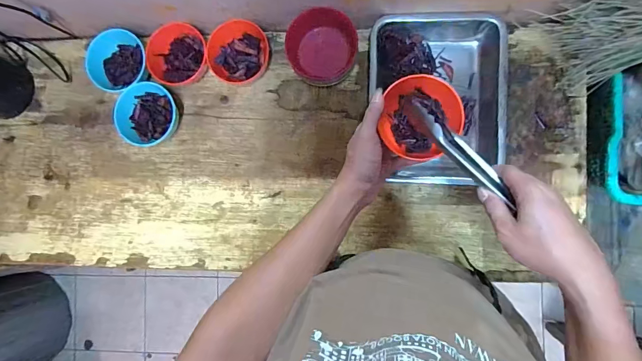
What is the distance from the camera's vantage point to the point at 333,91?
68.0 cm

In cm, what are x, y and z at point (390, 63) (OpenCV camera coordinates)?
(12.1, -20.5, 65.5)

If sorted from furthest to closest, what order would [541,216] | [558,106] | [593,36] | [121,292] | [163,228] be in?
[121,292], [163,228], [558,106], [593,36], [541,216]

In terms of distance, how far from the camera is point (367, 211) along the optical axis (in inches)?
26.05

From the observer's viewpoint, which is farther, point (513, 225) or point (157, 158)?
point (157, 158)

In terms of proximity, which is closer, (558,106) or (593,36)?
(593,36)

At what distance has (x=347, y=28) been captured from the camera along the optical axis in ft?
1.993

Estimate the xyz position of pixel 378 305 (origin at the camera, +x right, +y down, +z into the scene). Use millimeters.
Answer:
(55, 119, 357)

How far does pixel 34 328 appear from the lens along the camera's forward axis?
1.331 m

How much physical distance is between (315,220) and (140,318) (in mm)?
1382

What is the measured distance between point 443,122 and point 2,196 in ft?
2.716

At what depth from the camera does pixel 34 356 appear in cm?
134.3

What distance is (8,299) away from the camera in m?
1.251

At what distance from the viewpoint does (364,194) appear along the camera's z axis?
0.473m

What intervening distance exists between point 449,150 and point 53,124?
2.421 ft

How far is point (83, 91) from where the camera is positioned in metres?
0.730

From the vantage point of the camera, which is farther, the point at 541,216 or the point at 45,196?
the point at 45,196

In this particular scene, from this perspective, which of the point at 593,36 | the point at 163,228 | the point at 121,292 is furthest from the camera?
the point at 121,292

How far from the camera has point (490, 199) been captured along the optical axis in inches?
16.63

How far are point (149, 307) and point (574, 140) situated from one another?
1.537m

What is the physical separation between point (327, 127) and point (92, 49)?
447mm

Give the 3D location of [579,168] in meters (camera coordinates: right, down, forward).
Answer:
(0.432, -0.021, 0.624)

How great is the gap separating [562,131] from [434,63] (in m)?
0.245
